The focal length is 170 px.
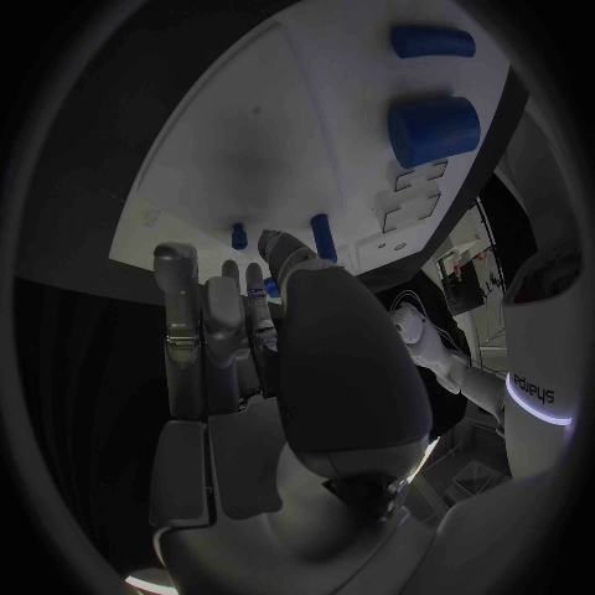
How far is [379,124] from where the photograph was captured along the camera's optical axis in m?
0.079

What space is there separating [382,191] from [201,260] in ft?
0.690

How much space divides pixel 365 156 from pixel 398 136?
33 millimetres

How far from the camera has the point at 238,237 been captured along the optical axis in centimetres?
12.5

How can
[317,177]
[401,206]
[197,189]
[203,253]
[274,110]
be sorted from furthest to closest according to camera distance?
1. [203,253]
2. [401,206]
3. [317,177]
4. [197,189]
5. [274,110]

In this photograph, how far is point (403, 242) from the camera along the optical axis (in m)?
0.243

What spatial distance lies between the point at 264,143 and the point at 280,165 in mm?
18

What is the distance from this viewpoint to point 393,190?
0.407 ft

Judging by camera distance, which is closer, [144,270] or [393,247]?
[144,270]

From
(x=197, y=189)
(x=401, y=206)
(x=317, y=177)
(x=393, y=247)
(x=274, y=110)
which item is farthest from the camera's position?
(x=393, y=247)

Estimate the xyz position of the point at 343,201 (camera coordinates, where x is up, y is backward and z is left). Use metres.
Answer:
(0.075, -0.148, -0.049)

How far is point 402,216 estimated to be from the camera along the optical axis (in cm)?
15.1

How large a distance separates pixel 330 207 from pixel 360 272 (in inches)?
9.42

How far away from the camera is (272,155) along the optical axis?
0.084 meters

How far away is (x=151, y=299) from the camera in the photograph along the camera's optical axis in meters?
0.235

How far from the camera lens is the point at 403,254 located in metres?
0.309

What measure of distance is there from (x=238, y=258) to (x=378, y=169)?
0.173 meters

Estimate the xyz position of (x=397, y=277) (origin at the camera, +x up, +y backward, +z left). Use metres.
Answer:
(0.057, -0.521, -0.367)

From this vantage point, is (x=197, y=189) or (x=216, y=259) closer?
(x=197, y=189)

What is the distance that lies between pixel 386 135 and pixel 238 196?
11.2 centimetres

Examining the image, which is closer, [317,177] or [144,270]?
[317,177]

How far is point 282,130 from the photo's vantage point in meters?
0.072

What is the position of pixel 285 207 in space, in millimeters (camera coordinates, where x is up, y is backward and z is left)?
(58, -126, 6)
